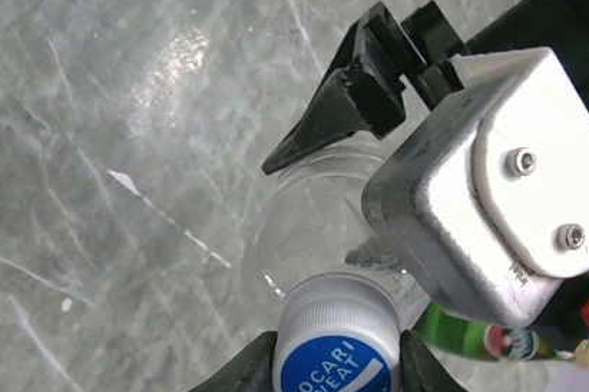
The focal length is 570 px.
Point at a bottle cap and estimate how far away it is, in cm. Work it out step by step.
Pixel: (338, 334)
Opposite edges: (275, 352), (399, 352)
Size in pixels = 399 - 275 = 124 px
True size ≈ 2.8 cm
Distance = focal length · true size / size in pixels = 570 · 2.8 / 124 = 12.9 cm
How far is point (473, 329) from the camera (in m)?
0.49
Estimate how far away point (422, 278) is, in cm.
13.2
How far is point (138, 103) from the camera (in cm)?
37.0
